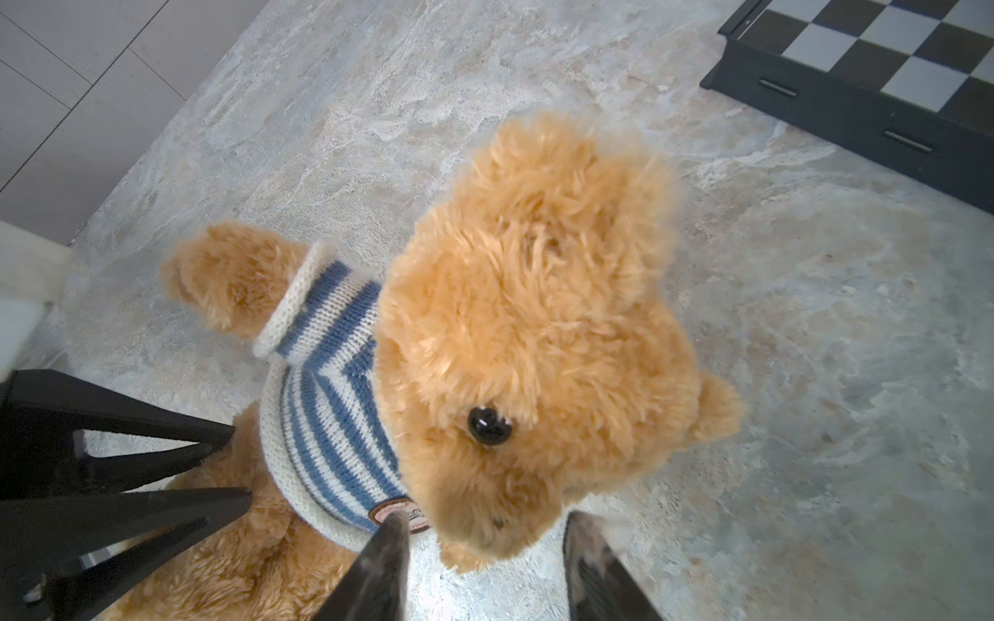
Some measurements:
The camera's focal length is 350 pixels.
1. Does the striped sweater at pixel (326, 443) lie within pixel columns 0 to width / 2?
yes
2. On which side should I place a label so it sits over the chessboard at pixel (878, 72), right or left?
right
